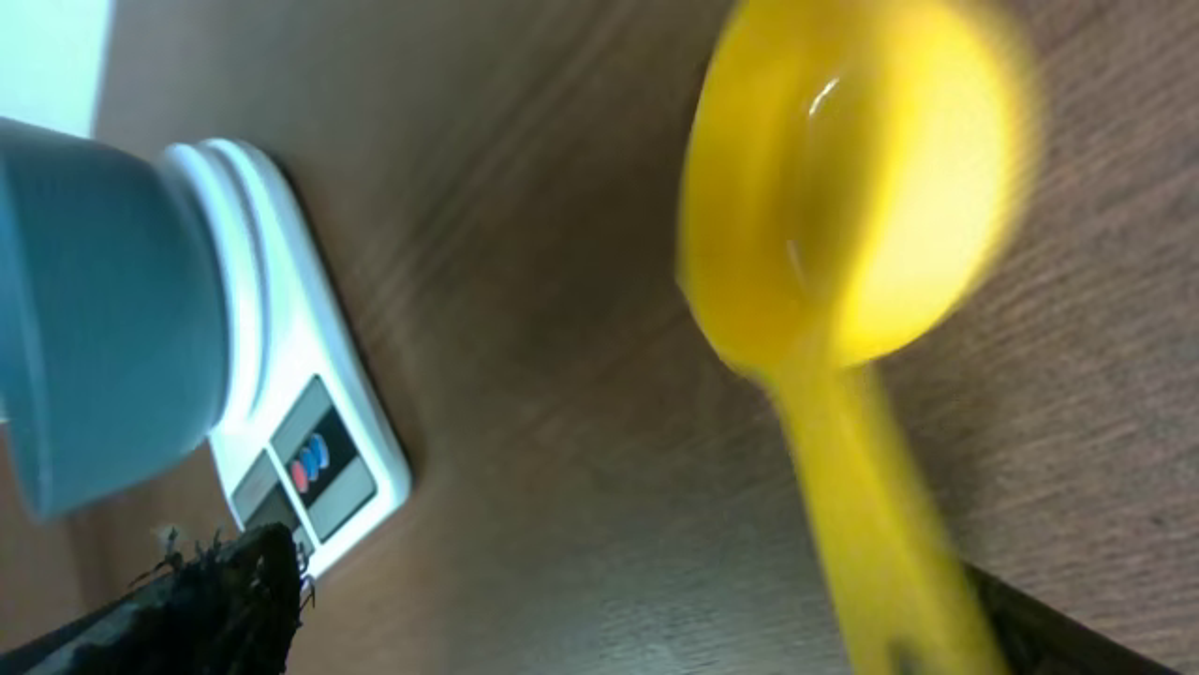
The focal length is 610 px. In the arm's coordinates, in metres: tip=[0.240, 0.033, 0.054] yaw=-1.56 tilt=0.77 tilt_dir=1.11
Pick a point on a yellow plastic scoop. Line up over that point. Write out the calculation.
Yellow plastic scoop: pixel (864, 150)
Spot straight below the gripper: (774, 462)
Offset right in the picture ≈ 0.019 m
Offset up in the picture ≈ 0.069 m
Picture right, in the arm's axes = (cos(yaw), sin(yaw)) = (cos(-1.56), sin(-1.56)) = (0.011, -1.000)
Picture up, in the arm's axes = (-sin(yaw), cos(yaw)) = (1.000, 0.011)
Move = offset right * picture right + offset up * picture up = 0.019 * (0.011, -1.000) + 0.069 * (1.000, 0.011) = (0.069, -0.018) m
New position = tip + move = (0.240, 0.033) + (0.069, -0.018) = (0.309, 0.015) m
Length of the move = sqrt(0.069^2 + (-0.018)^2) = 0.071 m
Lined up before the move (within 0.02 m)? 0.071 >= 0.02, so no
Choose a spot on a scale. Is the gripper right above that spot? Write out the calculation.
Scale: pixel (313, 475)
Spot straight below the gripper: (774, 462)
Offset right in the picture ≈ -0.202 m
Offset up in the picture ≈ -0.045 m
Picture right, in the arm's axes = (cos(yaw), sin(yaw)) = (cos(-1.56), sin(-1.56)) = (0.011, -1.000)
Picture up, in the arm's axes = (-sin(yaw), cos(yaw)) = (1.000, 0.011)
Move = offset right * picture right + offset up * picture up = -0.202 * (0.011, -1.000) + (-0.045) * (1.000, 0.011) = (-0.047, 0.202) m
New position = tip + move = (0.240, 0.033) + (-0.047, 0.202) = (0.193, 0.235) m
Length of the move = sqrt((-0.047)^2 + 0.202^2) = 0.207 m
Lined up (within 0.02 m)? 0.207 >= 0.02, so no
